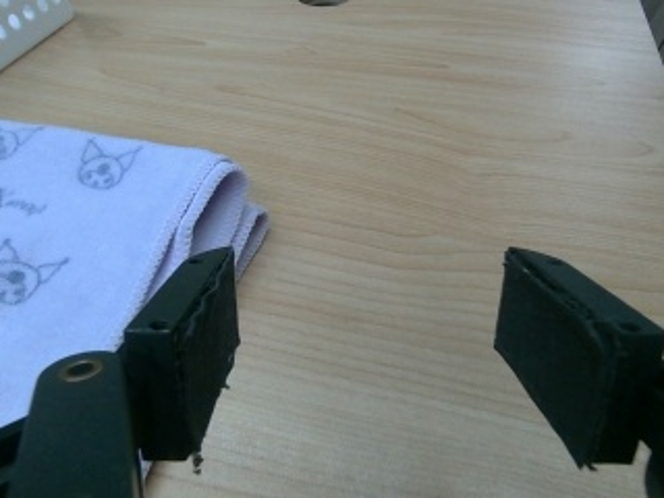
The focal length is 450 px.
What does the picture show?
A pale purple cloth with cartoon faces lies folded on a light wood-grain table, with dark gripper jaws in the foreground.
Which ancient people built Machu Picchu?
The Inca built Machu Picchu.
Which of pixel [202, 21] or the towel located at [13, 229] is the shorter distance from the camera?
The towel located at [13, 229].
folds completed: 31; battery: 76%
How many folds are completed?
31 folds are completed.
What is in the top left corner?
Part of a white item with holes
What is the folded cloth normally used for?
It is normally used for wiping or drying things.
